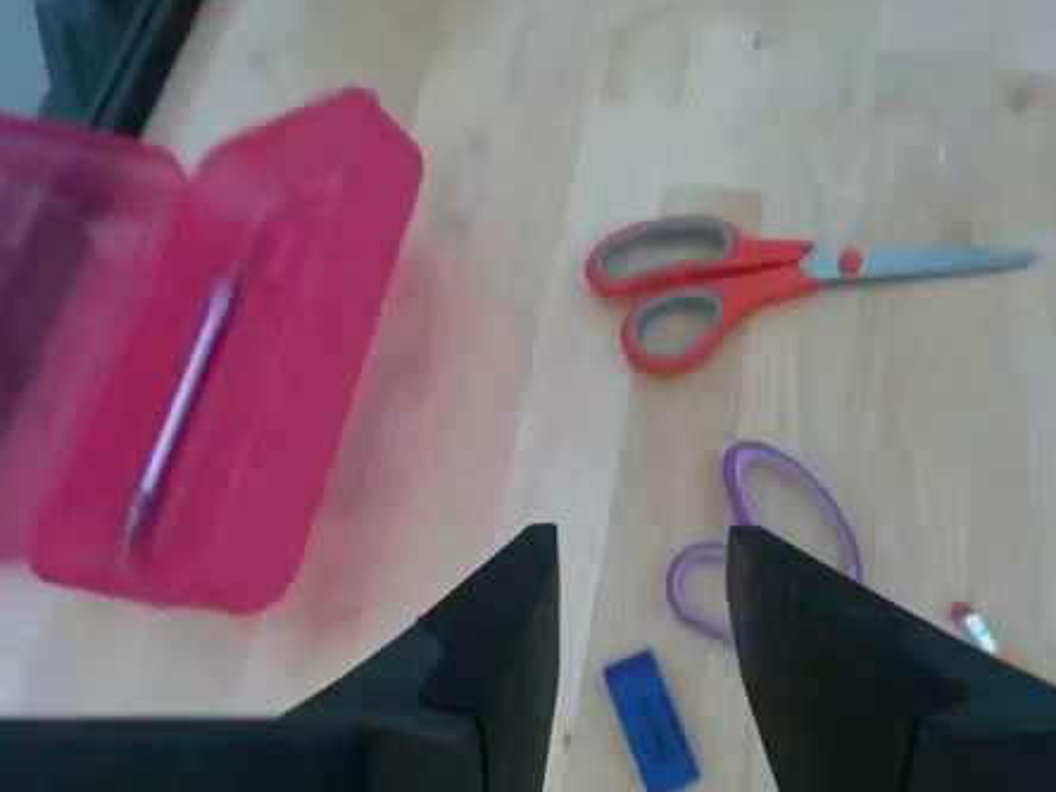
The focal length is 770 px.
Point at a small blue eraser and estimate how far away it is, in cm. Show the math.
Pixel: (636, 686)
Endpoints: (625, 660), (676, 788)
Size in pixels = √((676 - 625)² + (788 - 660)²) = 138 px
True size ≈ 4.8 cm
Depth = focal length · true size / size in pixels = 770 · 4.8 / 138 = 26.8 cm
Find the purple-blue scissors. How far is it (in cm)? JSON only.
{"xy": [748, 455], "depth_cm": 31.3}
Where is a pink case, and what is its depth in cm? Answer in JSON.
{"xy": [13, 291], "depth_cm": 38.2}
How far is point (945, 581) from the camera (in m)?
0.292
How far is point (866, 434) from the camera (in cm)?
31.6
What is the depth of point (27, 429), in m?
0.361
